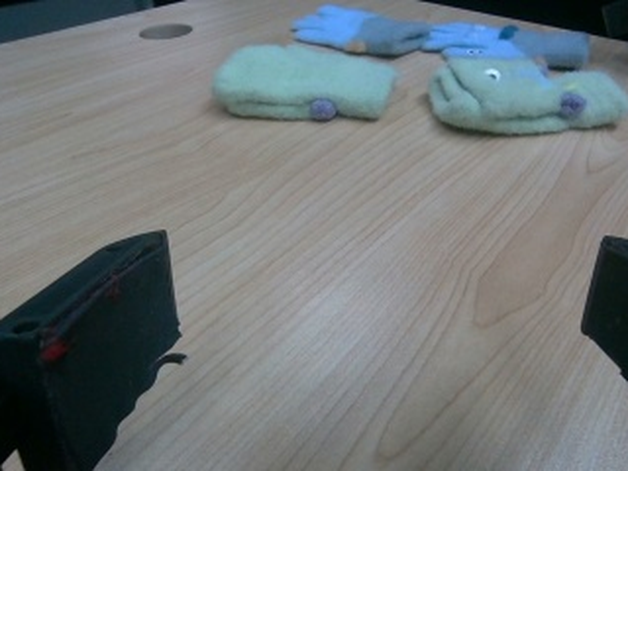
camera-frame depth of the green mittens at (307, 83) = 0.270 m
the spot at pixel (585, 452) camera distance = 0.114 m
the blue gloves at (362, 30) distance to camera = 0.365 m
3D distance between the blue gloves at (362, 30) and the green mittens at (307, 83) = 0.133 m
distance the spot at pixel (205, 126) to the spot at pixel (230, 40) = 0.167 m
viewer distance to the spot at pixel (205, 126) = 0.269 m
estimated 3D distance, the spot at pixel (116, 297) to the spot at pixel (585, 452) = 0.127 m
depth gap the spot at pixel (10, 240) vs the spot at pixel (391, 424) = 0.071 m
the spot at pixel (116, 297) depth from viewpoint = 0.073 m
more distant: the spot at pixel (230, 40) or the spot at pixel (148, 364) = the spot at pixel (230, 40)
